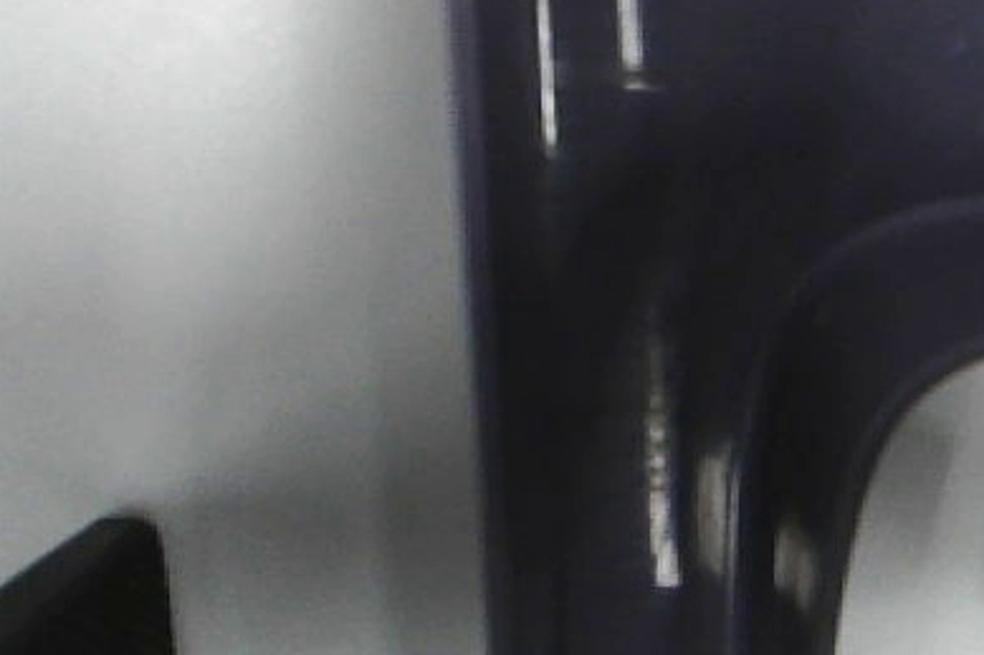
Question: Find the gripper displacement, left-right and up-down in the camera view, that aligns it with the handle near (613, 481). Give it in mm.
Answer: right by 3 mm; up by 10 mm

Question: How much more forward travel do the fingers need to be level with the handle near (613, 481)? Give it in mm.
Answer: 6 mm

